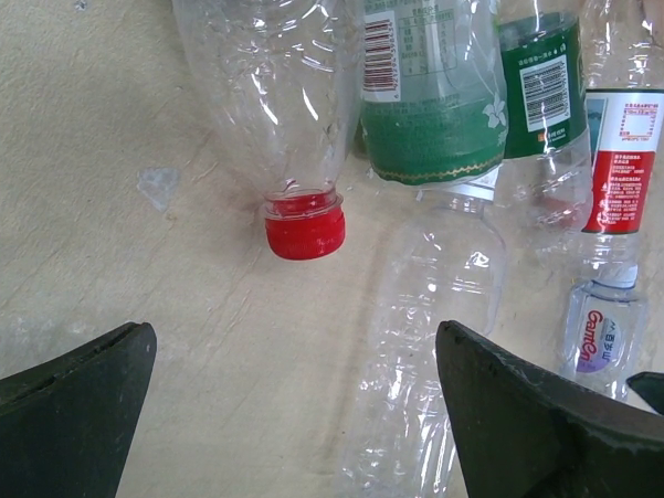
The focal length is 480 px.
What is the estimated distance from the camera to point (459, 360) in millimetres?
127

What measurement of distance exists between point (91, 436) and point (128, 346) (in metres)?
0.026

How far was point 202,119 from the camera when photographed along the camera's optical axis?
0.191 meters

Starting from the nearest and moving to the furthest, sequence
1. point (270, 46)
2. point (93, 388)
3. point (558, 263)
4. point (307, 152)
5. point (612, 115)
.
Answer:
point (93, 388)
point (270, 46)
point (307, 152)
point (612, 115)
point (558, 263)

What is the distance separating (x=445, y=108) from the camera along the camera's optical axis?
0.199 metres

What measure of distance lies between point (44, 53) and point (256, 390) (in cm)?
17.3

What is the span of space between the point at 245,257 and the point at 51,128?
94 mm

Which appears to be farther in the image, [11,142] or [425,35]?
[425,35]

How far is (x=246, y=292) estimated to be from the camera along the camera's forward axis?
0.225m

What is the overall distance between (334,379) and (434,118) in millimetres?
156

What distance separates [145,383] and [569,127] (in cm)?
23.3

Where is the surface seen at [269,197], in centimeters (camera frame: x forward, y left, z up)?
(17.9, 2.4, 2.0)

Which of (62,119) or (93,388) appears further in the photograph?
(62,119)

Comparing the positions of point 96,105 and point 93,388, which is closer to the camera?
point 93,388

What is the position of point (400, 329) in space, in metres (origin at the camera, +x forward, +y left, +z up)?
(0.300, -0.043, -0.051)

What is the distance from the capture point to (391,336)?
0.296 m

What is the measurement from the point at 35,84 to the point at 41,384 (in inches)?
4.41

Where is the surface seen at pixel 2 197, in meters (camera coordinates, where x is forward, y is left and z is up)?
(0.156, 0.111, 0.018)

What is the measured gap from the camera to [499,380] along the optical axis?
99 millimetres

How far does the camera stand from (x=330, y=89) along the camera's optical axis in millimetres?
164

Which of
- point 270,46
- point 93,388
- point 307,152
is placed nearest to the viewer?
point 93,388

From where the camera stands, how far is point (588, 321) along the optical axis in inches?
16.14

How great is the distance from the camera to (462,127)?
202 millimetres
